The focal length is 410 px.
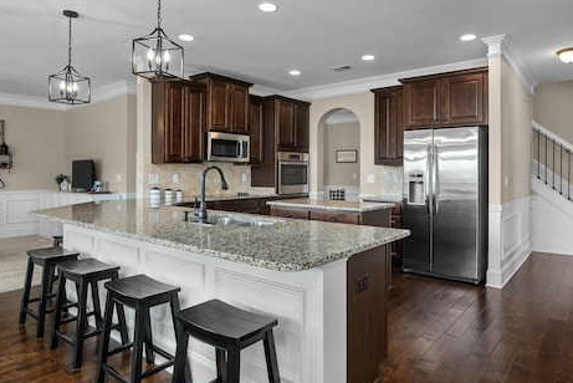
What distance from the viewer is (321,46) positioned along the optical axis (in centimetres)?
433

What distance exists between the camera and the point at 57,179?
789 centimetres

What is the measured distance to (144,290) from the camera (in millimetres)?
2294

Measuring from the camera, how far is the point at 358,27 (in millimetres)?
3728

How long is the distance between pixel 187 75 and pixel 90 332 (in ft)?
11.6

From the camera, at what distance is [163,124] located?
17.0ft

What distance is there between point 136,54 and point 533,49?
3969 mm

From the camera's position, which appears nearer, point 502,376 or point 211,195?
point 502,376

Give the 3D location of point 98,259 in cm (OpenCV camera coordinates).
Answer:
(-140, 50, 328)

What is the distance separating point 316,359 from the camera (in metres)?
1.80

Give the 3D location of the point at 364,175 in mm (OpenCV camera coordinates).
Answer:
(1166, -233, 5959)

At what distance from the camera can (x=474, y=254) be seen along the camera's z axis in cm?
425

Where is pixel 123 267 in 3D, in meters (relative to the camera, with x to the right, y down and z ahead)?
(-1.11, 0.52, 2.98)

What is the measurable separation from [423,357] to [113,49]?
14.2ft

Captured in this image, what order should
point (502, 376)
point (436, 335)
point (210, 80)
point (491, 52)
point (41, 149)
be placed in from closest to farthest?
point (502, 376), point (436, 335), point (491, 52), point (210, 80), point (41, 149)

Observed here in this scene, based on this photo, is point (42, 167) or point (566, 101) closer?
point (566, 101)

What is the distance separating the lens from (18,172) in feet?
25.2

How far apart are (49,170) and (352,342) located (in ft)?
25.1

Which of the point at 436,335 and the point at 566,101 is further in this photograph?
the point at 566,101

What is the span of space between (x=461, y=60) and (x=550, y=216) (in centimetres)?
276

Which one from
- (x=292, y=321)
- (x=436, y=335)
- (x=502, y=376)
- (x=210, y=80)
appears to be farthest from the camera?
(x=210, y=80)

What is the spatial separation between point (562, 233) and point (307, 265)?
554cm

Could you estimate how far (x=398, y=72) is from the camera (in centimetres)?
533
